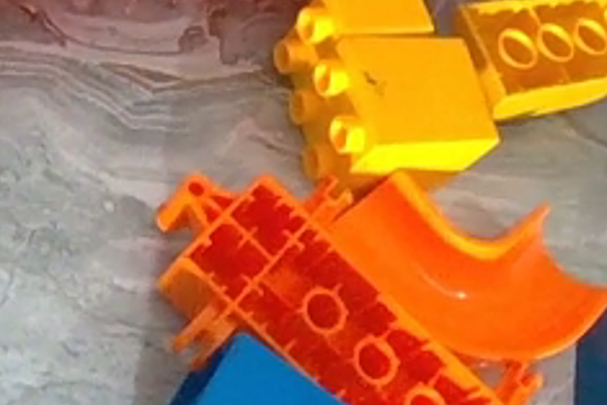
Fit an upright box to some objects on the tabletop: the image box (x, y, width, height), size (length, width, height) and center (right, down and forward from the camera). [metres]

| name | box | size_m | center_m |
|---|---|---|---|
| yellow toy block | [276, 36, 223, 152] | [0.043, 0.041, 0.031] | [0.020, -0.023, 0.270] |

